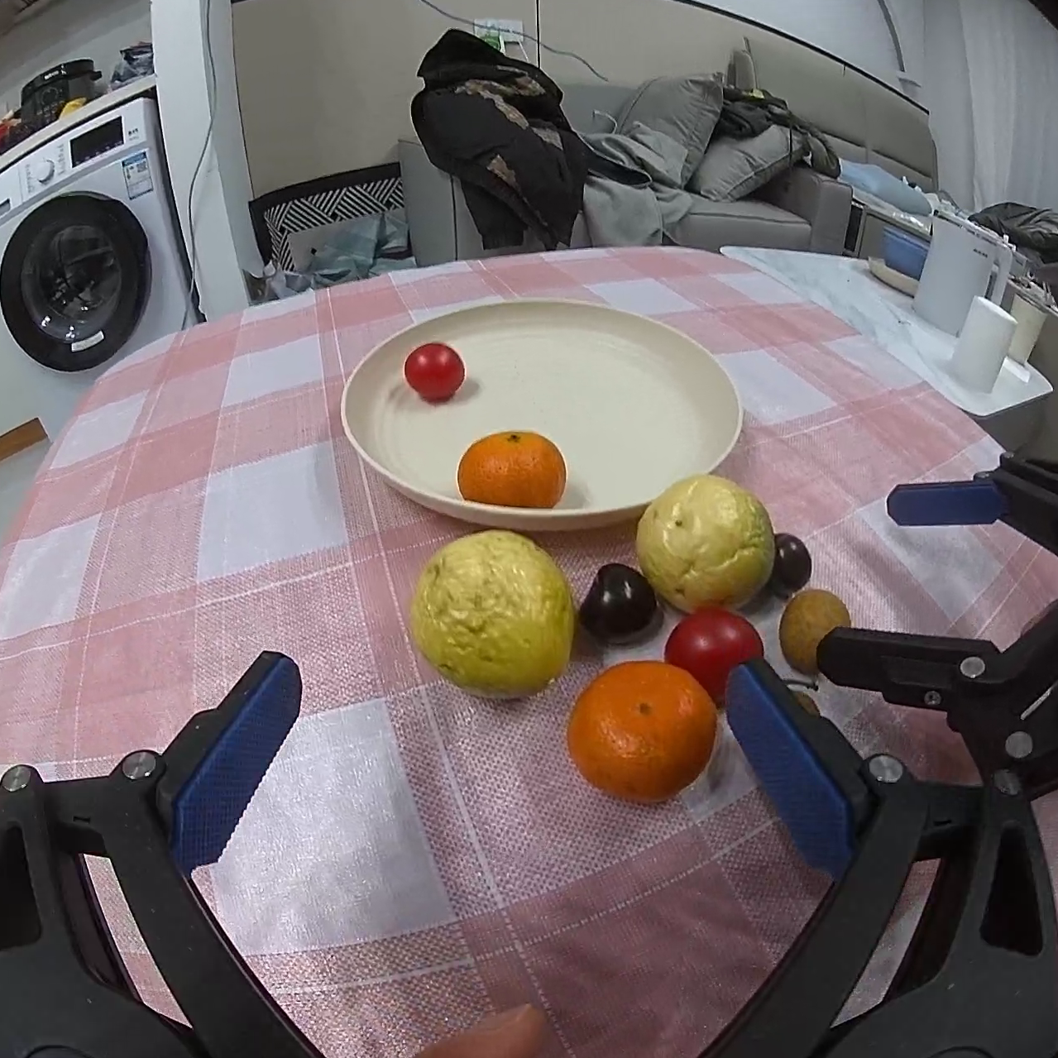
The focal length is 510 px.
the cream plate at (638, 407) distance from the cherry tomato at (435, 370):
11.0 cm
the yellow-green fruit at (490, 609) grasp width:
4.6 cm
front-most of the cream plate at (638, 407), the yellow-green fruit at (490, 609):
the yellow-green fruit
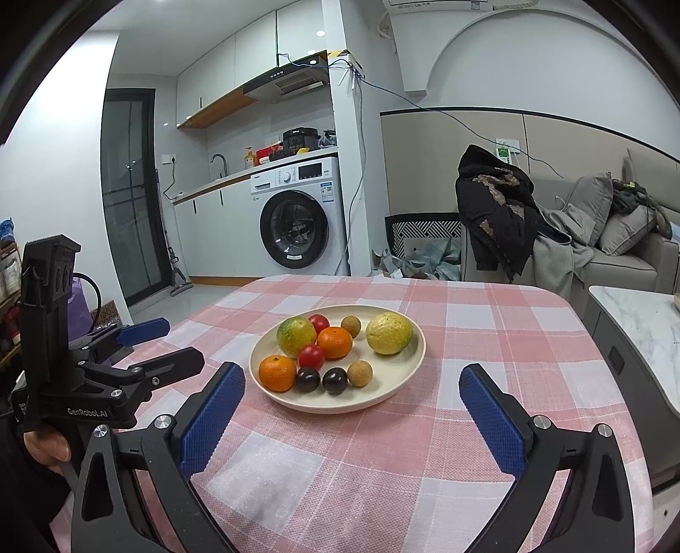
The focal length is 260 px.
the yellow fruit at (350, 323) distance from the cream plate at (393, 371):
9.0 cm
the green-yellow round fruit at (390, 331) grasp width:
5.0 cm
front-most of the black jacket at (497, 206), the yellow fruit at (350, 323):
the yellow fruit
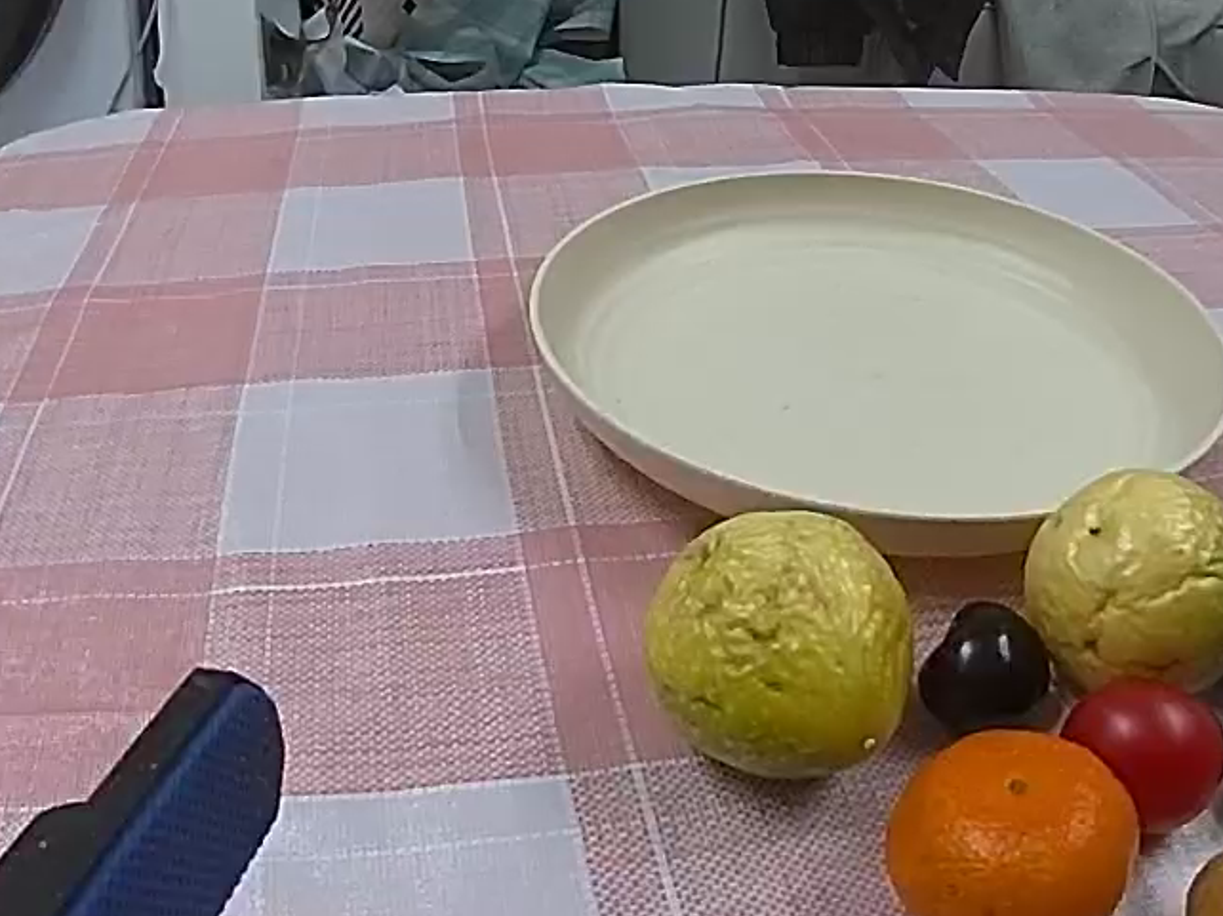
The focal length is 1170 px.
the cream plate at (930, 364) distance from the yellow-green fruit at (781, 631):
17.0 cm
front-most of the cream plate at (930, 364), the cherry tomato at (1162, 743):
the cherry tomato
